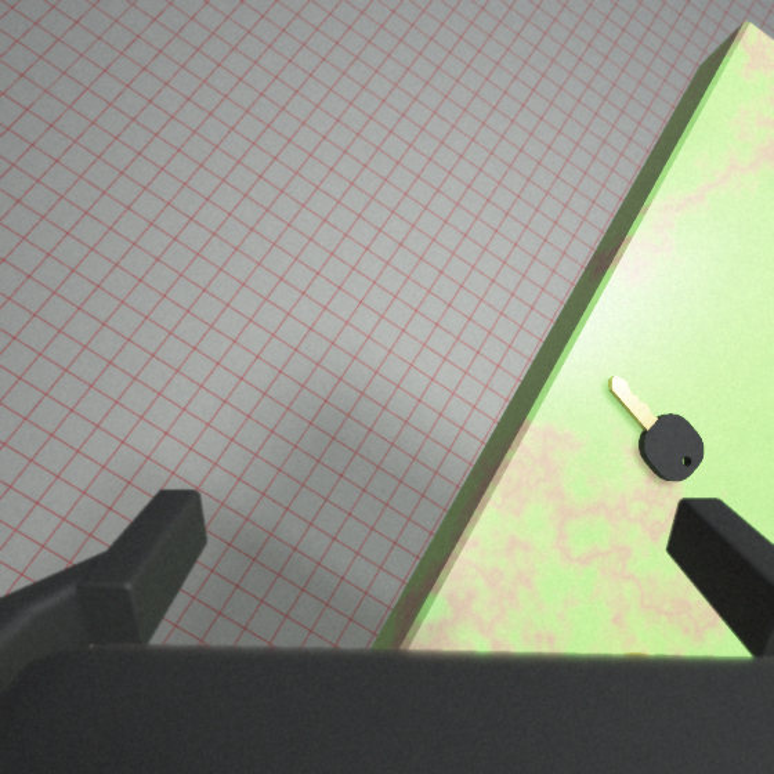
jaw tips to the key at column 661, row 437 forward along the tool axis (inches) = 2.9
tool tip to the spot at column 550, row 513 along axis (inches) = 2.2
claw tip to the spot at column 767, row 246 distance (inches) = 8.2
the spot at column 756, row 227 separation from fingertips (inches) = 8.2
